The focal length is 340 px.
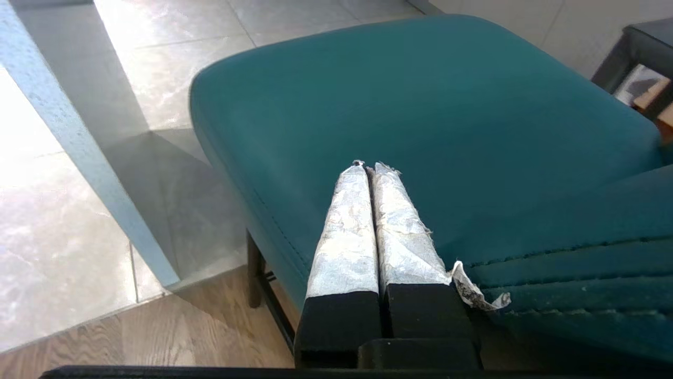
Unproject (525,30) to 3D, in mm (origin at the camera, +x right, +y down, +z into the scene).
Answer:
(709, -624, 1293)

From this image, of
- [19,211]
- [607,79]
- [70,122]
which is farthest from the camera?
[19,211]

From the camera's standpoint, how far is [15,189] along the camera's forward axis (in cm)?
92.5

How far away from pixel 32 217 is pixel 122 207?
20.20 inches

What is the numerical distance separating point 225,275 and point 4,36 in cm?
61.4

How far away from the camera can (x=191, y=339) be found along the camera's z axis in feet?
2.405

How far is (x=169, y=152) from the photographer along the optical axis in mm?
1088

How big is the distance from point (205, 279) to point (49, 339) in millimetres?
316

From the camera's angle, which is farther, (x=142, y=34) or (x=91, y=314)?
(x=142, y=34)

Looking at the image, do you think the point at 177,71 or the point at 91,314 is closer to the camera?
the point at 91,314

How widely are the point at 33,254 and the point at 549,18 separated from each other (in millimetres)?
1719

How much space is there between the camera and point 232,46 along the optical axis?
158.3cm

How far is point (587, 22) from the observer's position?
1.112m

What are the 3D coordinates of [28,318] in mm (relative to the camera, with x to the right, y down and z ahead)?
(-661, 264, 715)

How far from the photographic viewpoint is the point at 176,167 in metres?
1.048

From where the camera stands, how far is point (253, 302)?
0.775 meters

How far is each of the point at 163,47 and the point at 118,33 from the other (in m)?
0.237

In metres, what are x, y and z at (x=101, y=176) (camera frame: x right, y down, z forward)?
(-0.367, -0.027, 0.520)

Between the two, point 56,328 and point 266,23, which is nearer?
point 56,328

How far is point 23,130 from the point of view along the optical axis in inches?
42.04

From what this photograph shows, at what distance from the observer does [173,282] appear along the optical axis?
81.0 centimetres

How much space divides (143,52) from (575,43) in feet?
5.508

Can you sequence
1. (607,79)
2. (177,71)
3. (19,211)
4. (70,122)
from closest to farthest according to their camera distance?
1. (70,122)
2. (607,79)
3. (19,211)
4. (177,71)
